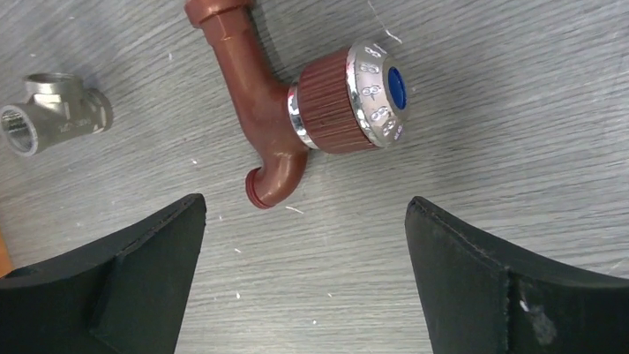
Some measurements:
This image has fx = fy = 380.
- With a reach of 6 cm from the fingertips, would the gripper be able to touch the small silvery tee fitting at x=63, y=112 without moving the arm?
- Nope
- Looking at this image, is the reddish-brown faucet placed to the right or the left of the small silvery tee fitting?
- Right
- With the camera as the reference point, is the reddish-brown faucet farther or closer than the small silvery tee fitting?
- Closer
